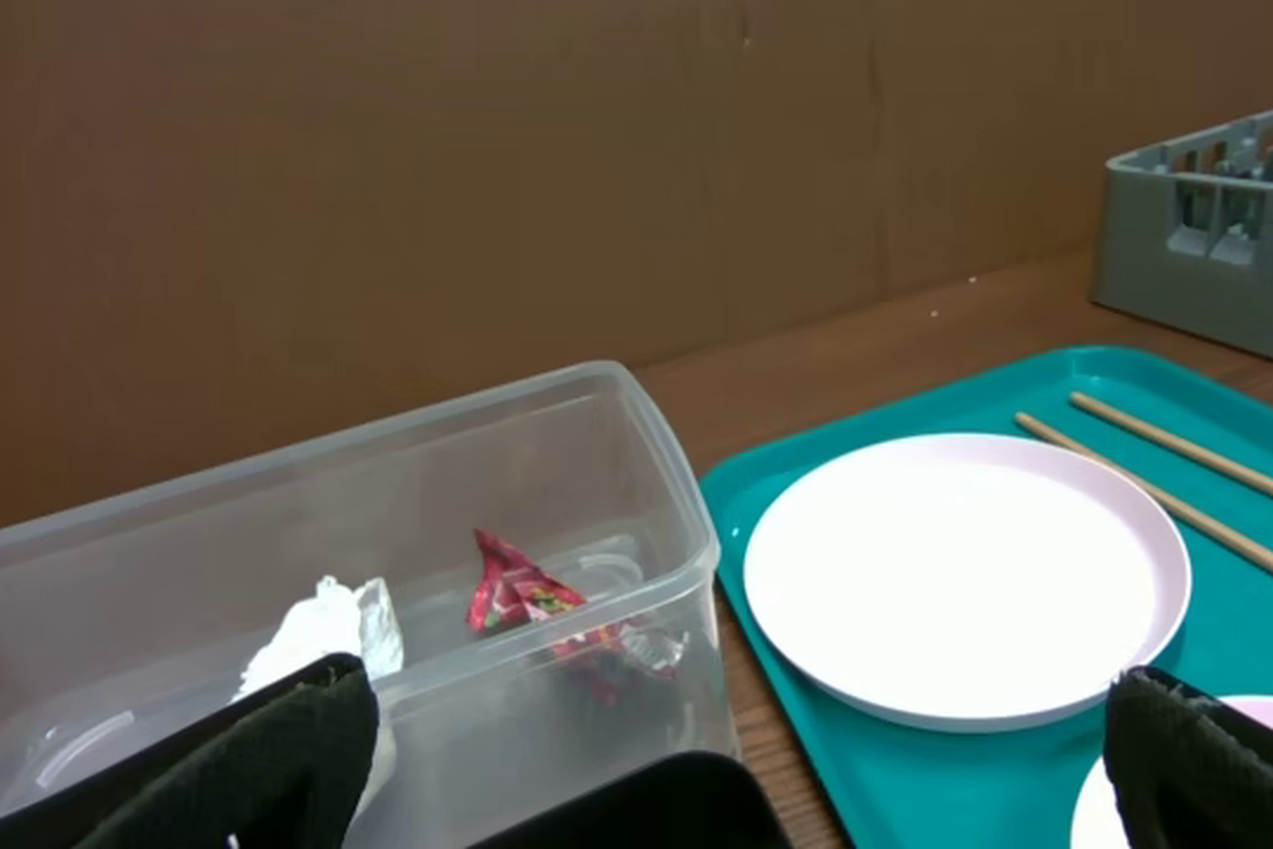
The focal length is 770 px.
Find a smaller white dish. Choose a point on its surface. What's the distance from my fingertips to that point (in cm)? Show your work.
Where the fingertips would meet: at (737, 698), depth ≈ 9.5 cm
Smaller white dish: at (970, 578), depth ≈ 34.2 cm
Forward = object depth - fingertip depth = 34.2 - 9.5 = 24.7 cm
Right of the fingertips ≈ 10.1 cm
Down from the fingertips ≈ 3.4 cm
Straight-line distance = sqrt(forward^2 + right^2 + down^2) = sqrt(24.7^2 + 10.1^2 + 3.4^2) = 26.9 cm
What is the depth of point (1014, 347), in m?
0.552
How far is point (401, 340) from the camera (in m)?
0.568
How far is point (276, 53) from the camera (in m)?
0.467
